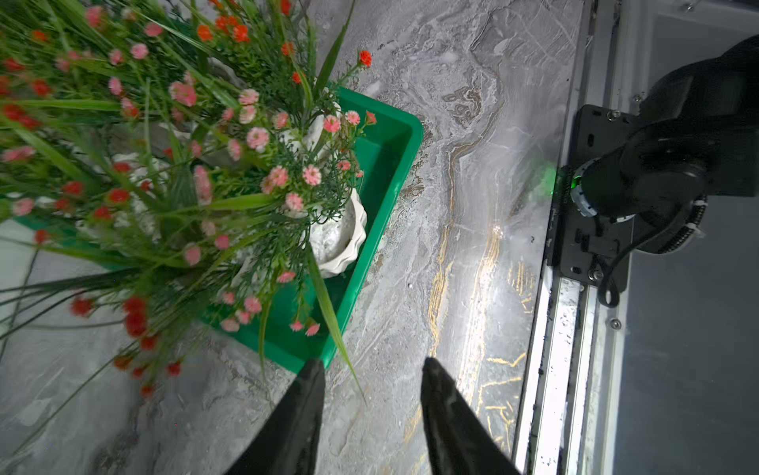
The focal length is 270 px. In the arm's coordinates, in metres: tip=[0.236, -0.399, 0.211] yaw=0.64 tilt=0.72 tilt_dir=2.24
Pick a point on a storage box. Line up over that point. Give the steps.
Storage box: at (386, 164)
Where the gripper would land: (380, 324)
Offset right in the picture ≈ 0.010 m
Offset up in the picture ≈ 0.168 m
Picture right, in the arm's axes = (cos(yaw), sin(yaw)) = (cos(0.64), sin(0.64)) = (0.802, 0.597)
Picture up, in the arm's axes = (-sin(yaw), cos(yaw)) = (-0.597, 0.802)
Move = offset right × picture right + offset up × picture up = 0.010 × (0.802, 0.597) + 0.168 × (-0.597, 0.802) = (-0.092, 0.141) m
Goal = tip + move = (0.236, -0.399) + (-0.092, 0.141) = (0.144, -0.258) m
Length of the move = √((-0.092)² + 0.141²) = 0.168 m
Lined up before moving (within 0.02 m)? 0.168 ≥ 0.02, so no
